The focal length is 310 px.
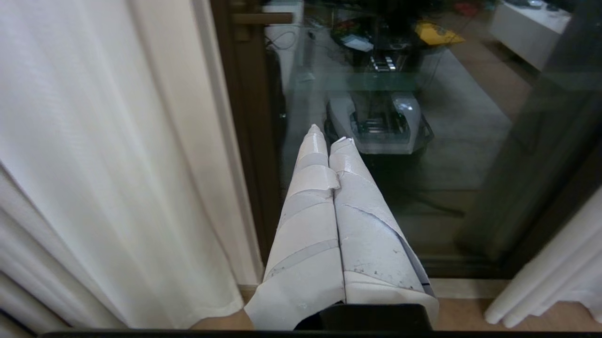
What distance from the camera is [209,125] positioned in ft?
2.209

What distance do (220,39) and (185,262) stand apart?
0.626 m

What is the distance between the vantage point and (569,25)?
0.587 metres

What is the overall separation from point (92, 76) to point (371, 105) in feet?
1.941

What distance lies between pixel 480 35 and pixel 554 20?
0.433 ft

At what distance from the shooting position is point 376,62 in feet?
2.245

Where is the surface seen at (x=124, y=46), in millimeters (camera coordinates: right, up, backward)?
(-315, 233, -534)

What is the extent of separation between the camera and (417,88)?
0.716m

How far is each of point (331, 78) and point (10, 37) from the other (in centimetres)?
58.0

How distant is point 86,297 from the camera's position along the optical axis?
86.7 centimetres

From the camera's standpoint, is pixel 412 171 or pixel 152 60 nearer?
pixel 152 60

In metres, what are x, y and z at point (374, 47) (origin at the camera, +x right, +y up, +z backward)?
(0.162, 0.285, -0.663)

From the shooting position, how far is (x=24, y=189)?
0.571m

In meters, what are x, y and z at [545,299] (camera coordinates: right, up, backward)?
(0.847, -0.426, -1.038)

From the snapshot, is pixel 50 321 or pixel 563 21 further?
pixel 50 321

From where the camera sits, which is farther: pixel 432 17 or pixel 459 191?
pixel 459 191

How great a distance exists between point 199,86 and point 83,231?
43.4 cm

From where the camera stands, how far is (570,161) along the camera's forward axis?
0.812 m

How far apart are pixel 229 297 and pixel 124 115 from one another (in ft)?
2.481

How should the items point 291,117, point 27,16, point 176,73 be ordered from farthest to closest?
point 291,117 → point 176,73 → point 27,16

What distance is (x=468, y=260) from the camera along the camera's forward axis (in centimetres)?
118.2

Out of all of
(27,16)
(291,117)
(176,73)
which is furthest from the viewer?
(291,117)

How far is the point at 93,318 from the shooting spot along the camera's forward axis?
0.905 meters
